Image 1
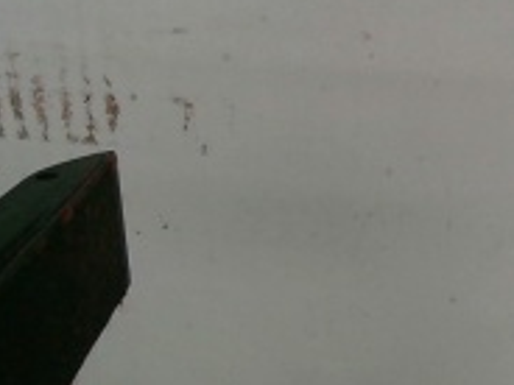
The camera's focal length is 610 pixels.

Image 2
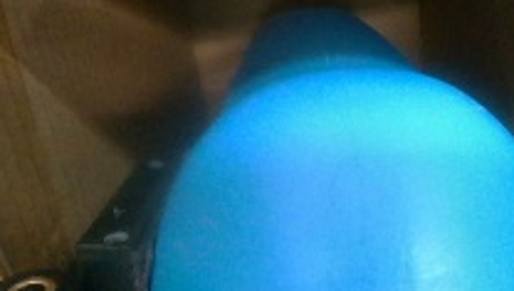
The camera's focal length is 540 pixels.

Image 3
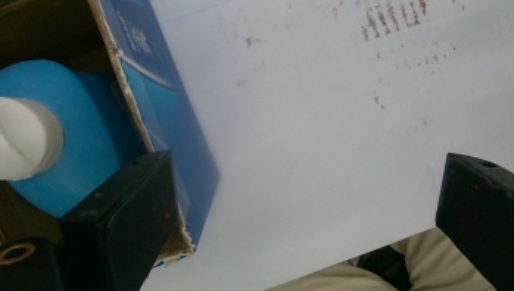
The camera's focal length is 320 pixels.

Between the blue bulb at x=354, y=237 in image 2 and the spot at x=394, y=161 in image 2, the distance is 0.01 meters.
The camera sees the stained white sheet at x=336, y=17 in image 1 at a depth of 0.24 meters.
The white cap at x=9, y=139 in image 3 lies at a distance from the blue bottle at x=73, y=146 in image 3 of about 0.03 meters.
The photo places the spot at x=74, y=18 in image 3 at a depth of 0.21 meters.
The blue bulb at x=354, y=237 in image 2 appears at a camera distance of 0.06 meters.
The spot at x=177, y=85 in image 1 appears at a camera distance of 0.27 meters.
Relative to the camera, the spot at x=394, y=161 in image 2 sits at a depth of 0.06 meters.
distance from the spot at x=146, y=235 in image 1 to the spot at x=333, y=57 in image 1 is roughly 0.12 meters
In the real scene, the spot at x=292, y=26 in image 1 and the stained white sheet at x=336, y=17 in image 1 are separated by 0.02 meters, point to point.
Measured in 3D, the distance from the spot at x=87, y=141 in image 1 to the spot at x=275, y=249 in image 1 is 0.10 meters.
